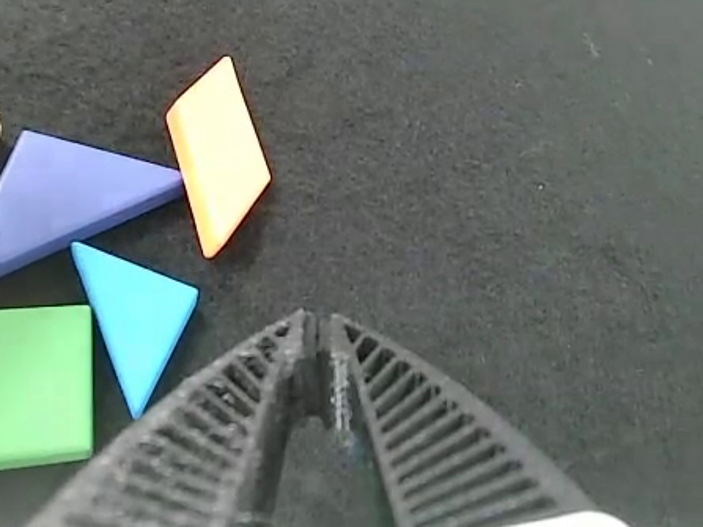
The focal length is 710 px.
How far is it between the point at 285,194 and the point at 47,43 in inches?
3.33

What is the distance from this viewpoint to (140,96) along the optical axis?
0.701 feet

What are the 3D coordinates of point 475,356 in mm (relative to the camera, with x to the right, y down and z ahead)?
(36, 27, 208)

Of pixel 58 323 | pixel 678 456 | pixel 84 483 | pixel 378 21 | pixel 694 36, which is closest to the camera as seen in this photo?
pixel 84 483

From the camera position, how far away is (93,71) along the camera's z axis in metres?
0.213

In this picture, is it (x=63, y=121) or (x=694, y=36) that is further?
(x=694, y=36)

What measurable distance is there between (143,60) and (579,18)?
175 millimetres

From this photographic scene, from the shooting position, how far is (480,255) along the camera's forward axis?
0.727 ft

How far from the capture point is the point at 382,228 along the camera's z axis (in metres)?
0.216

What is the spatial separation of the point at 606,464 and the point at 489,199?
0.283 ft

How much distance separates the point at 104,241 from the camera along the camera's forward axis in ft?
0.638

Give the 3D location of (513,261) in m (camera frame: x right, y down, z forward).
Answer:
(0.051, 0.000, 0.224)

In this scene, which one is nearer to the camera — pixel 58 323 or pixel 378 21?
pixel 58 323

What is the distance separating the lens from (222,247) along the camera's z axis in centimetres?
20.2

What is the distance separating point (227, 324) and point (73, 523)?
0.110m

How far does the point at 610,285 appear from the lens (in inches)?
9.09

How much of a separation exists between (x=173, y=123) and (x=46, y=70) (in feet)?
0.133

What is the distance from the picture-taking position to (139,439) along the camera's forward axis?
0.095 metres

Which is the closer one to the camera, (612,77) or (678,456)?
(678,456)

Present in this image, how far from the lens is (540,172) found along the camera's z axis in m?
0.243

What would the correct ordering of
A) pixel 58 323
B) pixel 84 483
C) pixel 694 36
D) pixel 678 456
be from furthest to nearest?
pixel 694 36, pixel 678 456, pixel 58 323, pixel 84 483

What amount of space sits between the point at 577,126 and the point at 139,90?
0.504 feet

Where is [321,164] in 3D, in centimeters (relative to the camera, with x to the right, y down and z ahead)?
(-0.9, -3.1, 22.1)
